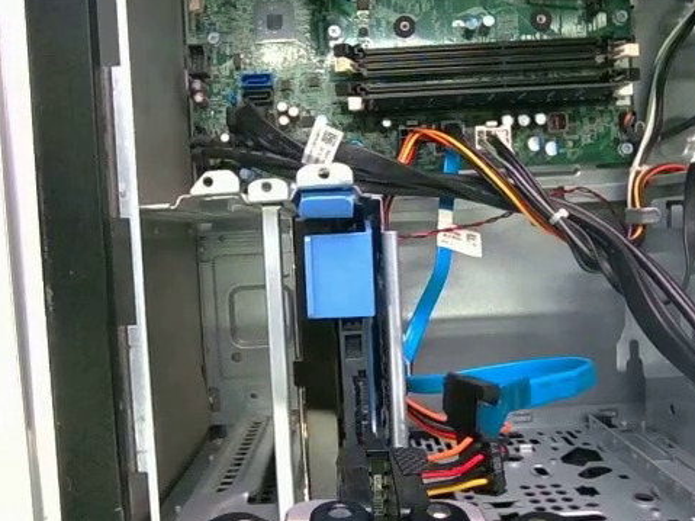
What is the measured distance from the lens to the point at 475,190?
267 millimetres

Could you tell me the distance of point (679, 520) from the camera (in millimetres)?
225

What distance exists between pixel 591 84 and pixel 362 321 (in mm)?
200

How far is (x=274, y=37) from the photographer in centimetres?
31.6

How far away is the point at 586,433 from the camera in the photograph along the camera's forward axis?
0.325 m

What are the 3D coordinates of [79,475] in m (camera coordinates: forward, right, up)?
(0.166, -0.078, -0.062)

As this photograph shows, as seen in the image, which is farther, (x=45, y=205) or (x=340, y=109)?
(x=340, y=109)

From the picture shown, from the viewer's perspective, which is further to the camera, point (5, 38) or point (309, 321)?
point (5, 38)

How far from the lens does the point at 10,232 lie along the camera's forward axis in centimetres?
34.0

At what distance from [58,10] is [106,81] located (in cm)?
2.3

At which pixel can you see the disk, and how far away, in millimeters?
[338,269], 180 millimeters

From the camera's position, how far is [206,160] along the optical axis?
0.303 meters

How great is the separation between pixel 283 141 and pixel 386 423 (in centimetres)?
13.1

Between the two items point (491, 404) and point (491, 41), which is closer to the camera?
point (491, 404)

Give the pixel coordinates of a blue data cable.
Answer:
[507,383]

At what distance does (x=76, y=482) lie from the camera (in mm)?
166

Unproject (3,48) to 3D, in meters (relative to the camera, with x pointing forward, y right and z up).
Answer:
(0.335, -0.204, 0.126)

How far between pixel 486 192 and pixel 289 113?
113 mm

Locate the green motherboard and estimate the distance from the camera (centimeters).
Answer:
[460, 0], 31.5 centimeters

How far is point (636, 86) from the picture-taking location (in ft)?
1.057
